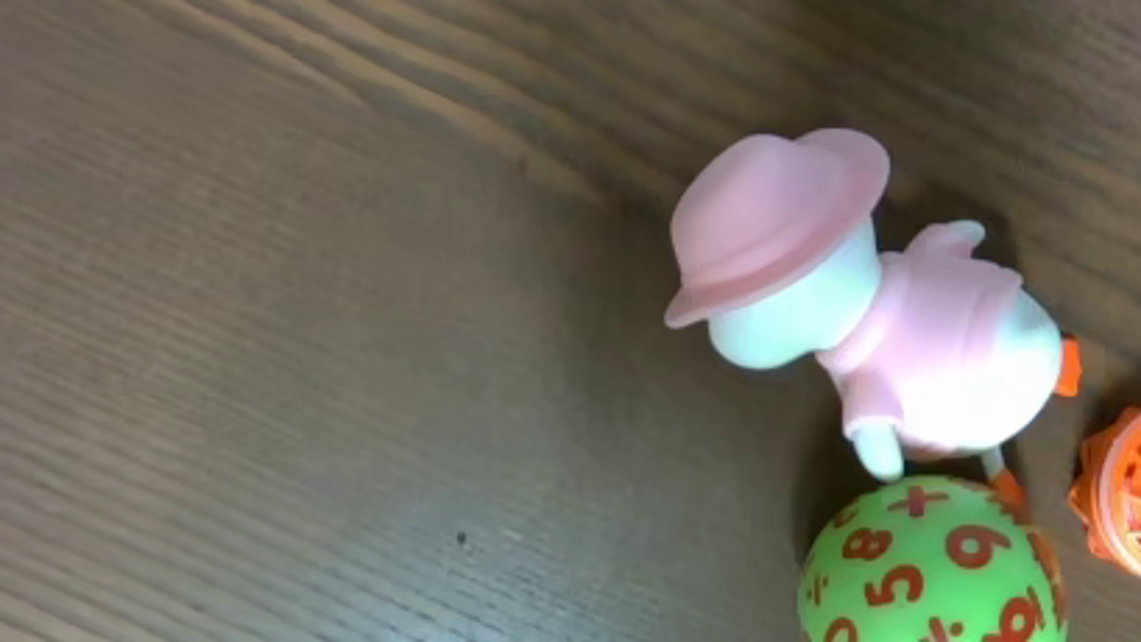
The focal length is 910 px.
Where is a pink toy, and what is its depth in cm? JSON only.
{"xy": [947, 358], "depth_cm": 22.2}
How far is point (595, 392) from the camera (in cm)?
26.0
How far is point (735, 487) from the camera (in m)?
0.263
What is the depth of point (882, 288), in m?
0.227
